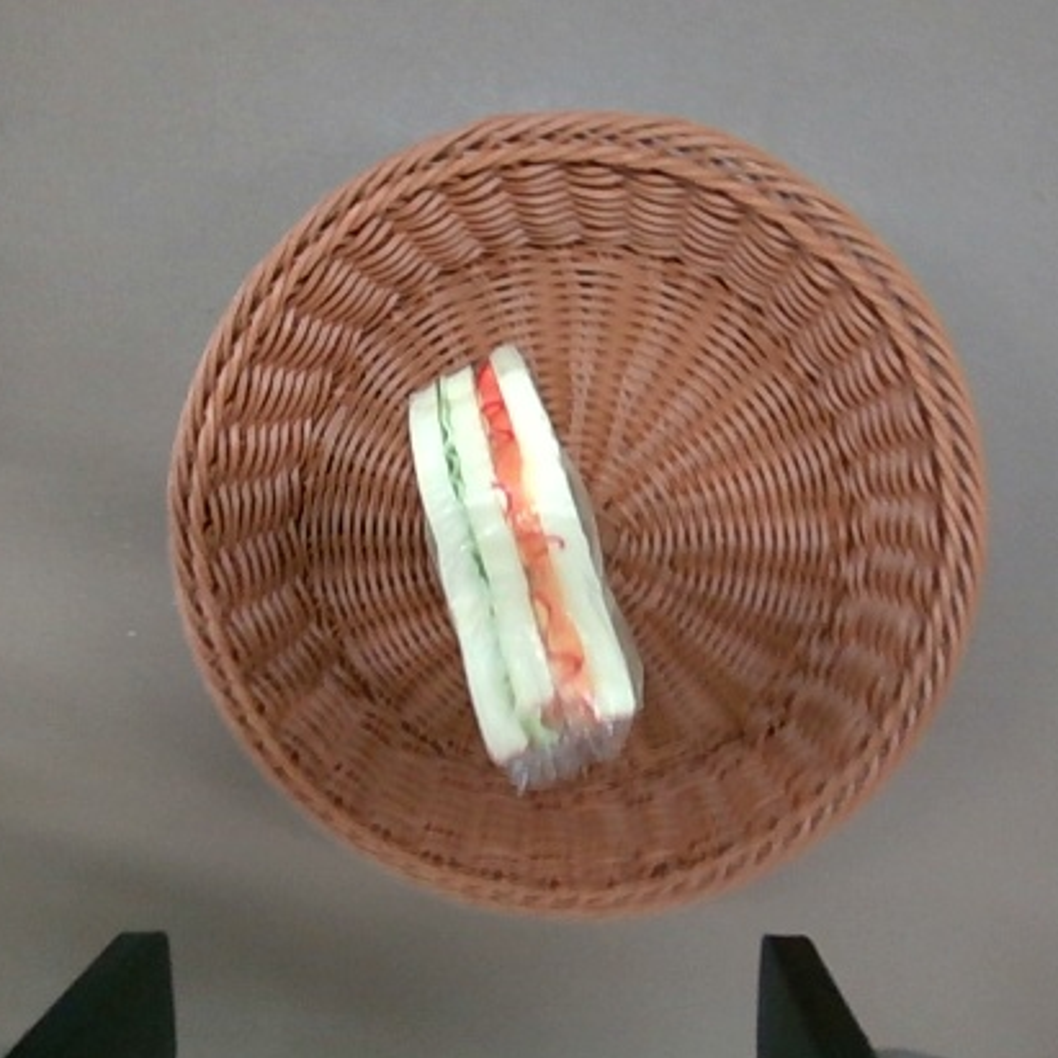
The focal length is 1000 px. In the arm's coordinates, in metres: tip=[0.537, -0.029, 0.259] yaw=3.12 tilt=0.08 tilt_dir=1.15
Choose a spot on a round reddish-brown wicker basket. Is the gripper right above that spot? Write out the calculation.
Round reddish-brown wicker basket: at (799, 410)
Where the gripper would land: (519, 688)
Offset right in the picture ≈ 0.104 m
Offset up in the picture ≈ 0.078 m
Picture right, in the arm's axes = (cos(yaw), sin(yaw)) = (cos(3.12), sin(3.12)) = (-1.000, 0.022)
Picture up, in the arm's axes = (-sin(yaw), cos(yaw)) = (-0.022, -1.000)
Move = offset right * picture right + offset up * picture up = 0.104 * (-1.000, 0.022) + 0.078 * (-0.022, -1.000) = (-0.106, -0.076) m
Target = tip + move = (0.537, -0.029) + (-0.106, -0.076) = (0.431, -0.105) m
Length of the move = sqrt((-0.106)^2 + (-0.076)^2) = 0.130 m
Lined up (within 0.02 m)? 0.130 >= 0.02, so no
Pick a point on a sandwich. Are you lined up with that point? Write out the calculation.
Sandwich: at (516, 577)
Where the gripper would land: (519, 688)
Offset right in the picture ≈ -0.002 m
Offset up in the picture ≈ 0.030 m
Picture right, in the arm's axes = (cos(yaw), sin(yaw)) = (cos(3.12), sin(3.12)) = (-1.000, 0.022)
Picture up, in the arm's axes = (-sin(yaw), cos(yaw)) = (-0.022, -1.000)
Move = offset right * picture right + offset up * picture up = -0.002 * (-1.000, 0.022) + 0.030 * (-0.022, -1.000) = (0.001, -0.030) m
Target = tip + move = (0.537, -0.029) + (0.001, -0.030) = (0.538, -0.059) m
Length of the move = sqrt(0.001^2 + (-0.030)^2) = 0.030 m
Lined up (within 0.02 m)? 0.030 >= 0.02, so no
